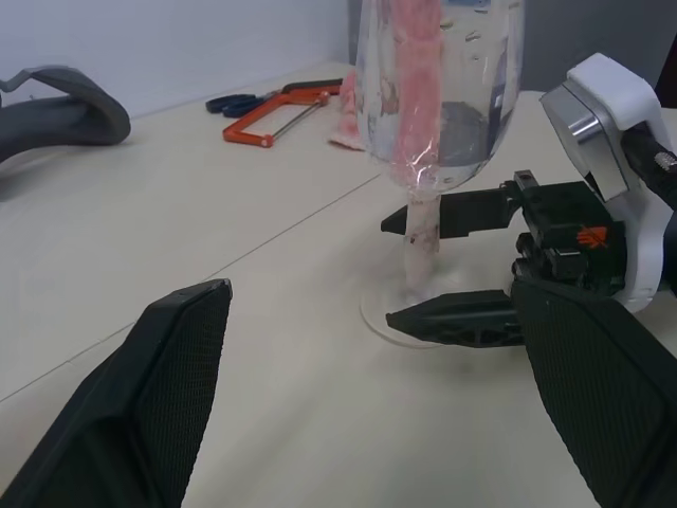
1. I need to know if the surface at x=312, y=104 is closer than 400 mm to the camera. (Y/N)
N
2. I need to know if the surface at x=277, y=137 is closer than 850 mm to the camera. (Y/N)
Y
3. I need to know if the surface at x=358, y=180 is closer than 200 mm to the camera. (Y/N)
N
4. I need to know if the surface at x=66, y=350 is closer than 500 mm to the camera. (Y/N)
Y
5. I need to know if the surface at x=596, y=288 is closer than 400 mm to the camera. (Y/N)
Y
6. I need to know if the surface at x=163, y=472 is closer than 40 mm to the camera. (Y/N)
N
